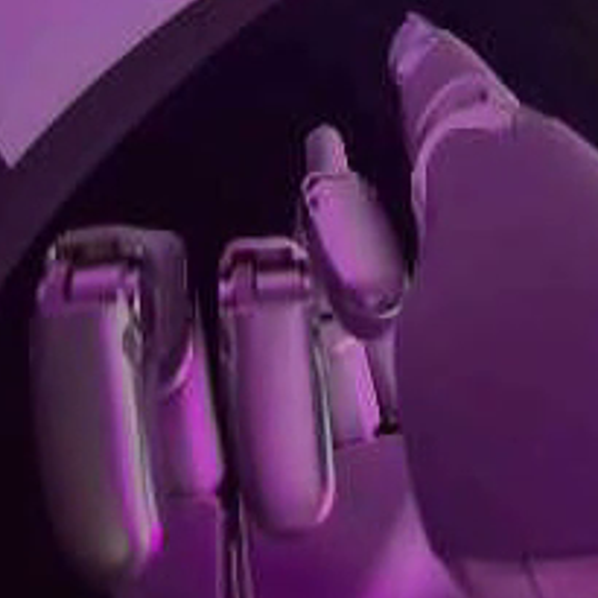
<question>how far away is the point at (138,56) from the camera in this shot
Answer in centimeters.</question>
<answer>27.1 centimeters</answer>
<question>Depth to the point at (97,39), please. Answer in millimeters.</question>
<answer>205 millimeters</answer>
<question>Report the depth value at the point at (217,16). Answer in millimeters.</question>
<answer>312 millimeters</answer>
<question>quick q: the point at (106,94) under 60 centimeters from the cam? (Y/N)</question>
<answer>Y</answer>
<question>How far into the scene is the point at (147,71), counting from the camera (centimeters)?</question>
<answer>28.9 centimeters</answer>
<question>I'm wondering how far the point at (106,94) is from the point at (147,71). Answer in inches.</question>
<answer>1.6 inches</answer>
